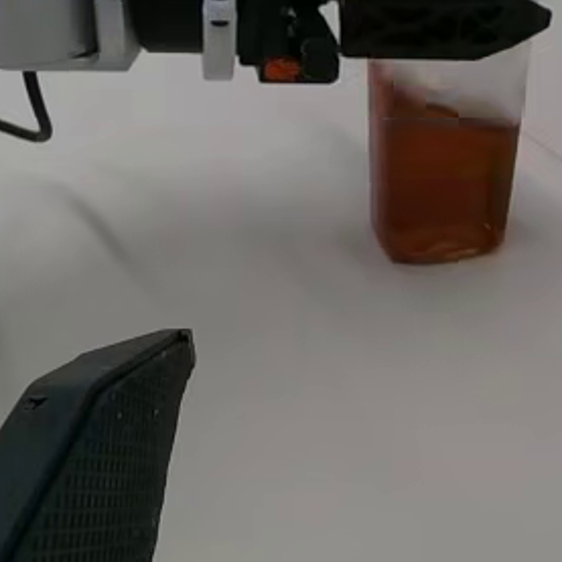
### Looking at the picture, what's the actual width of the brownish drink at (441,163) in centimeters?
5.8

